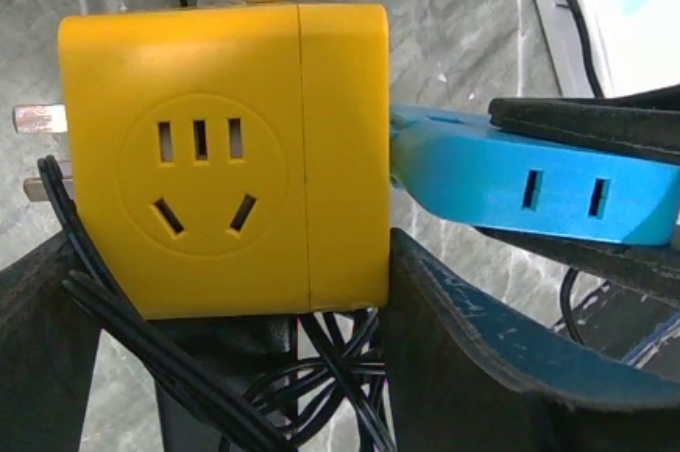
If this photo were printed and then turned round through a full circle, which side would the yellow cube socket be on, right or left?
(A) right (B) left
(B)
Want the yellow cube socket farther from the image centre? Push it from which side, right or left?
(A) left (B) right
(B)
